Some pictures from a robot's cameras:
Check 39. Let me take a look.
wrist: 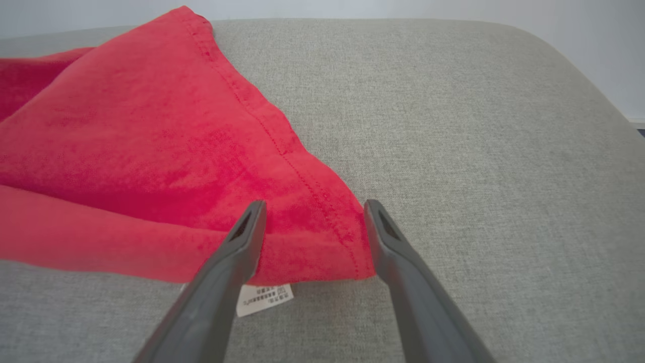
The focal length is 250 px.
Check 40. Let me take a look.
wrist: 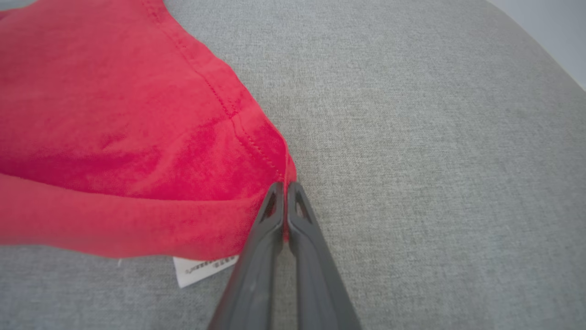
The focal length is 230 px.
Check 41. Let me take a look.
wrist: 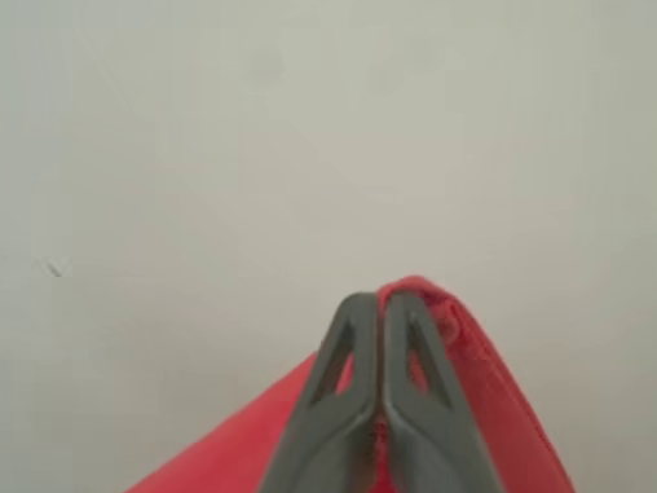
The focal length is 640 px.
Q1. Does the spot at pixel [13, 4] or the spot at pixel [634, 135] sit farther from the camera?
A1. The spot at pixel [13, 4].

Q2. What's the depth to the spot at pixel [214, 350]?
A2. 33.1 centimetres.

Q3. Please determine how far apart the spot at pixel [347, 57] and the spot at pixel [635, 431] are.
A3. 23.3 centimetres.

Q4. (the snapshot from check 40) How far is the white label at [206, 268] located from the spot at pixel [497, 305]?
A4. 11.7 centimetres.

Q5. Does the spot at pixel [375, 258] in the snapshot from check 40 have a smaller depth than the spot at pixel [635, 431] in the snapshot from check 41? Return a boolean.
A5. True

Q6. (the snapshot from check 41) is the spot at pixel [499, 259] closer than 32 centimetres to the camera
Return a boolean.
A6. True

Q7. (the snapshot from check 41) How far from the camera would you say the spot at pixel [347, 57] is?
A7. 33.7 centimetres.

